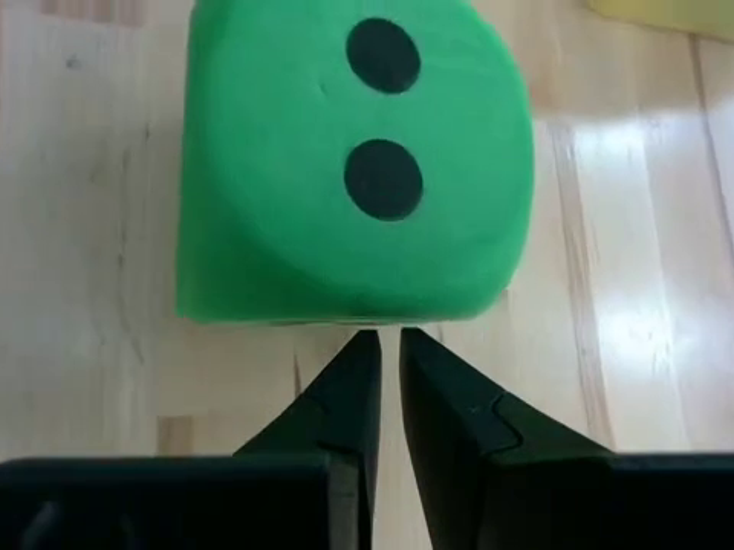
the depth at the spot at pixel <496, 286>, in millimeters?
110 millimetres
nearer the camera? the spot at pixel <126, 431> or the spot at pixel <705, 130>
the spot at pixel <126, 431>
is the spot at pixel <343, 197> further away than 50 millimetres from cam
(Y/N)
Y
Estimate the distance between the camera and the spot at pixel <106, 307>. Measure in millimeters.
148 millimetres
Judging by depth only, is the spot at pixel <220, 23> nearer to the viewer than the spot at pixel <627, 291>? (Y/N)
Y
